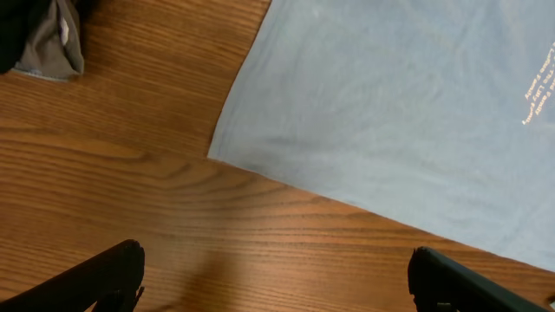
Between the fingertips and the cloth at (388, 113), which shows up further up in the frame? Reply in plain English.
In the frame, the cloth at (388, 113) appears further up.
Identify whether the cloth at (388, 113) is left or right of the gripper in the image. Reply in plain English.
From the hand's current position, the cloth at (388, 113) is to the right.
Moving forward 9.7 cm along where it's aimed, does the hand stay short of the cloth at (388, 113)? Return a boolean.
true
